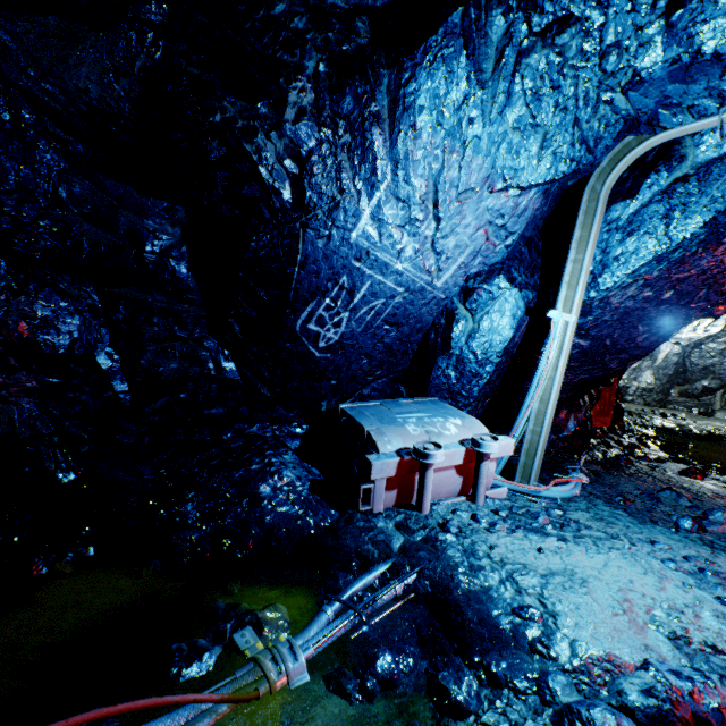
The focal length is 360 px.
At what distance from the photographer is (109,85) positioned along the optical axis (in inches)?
109

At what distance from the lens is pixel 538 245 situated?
4.38 metres

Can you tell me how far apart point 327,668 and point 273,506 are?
1.31 meters

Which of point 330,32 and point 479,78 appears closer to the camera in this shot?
point 330,32

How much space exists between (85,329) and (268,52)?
3009mm

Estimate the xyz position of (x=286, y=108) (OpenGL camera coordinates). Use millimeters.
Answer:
(-585, 1947, -2775)

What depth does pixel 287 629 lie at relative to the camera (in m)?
1.94

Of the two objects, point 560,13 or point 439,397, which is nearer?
point 560,13

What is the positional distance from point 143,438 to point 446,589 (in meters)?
2.96

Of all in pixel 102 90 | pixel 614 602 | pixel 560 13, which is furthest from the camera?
pixel 102 90

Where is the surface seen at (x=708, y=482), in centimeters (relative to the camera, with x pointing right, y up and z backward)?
(515, -178, -541)

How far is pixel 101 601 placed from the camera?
1973mm

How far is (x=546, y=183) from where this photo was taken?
11.8 ft

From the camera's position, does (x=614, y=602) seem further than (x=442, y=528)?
No

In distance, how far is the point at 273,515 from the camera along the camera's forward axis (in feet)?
9.29

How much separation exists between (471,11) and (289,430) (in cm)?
391

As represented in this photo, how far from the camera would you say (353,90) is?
2.82 m

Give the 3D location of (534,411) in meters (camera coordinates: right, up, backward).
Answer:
(1.90, -0.53, -4.02)

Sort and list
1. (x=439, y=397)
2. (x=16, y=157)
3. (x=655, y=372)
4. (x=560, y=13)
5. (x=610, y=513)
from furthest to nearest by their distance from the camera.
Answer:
(x=655, y=372)
(x=439, y=397)
(x=610, y=513)
(x=16, y=157)
(x=560, y=13)

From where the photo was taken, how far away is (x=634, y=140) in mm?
3467

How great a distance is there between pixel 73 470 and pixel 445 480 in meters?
3.09

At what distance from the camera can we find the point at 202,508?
2.79 meters

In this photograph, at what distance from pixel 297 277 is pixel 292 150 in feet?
3.62
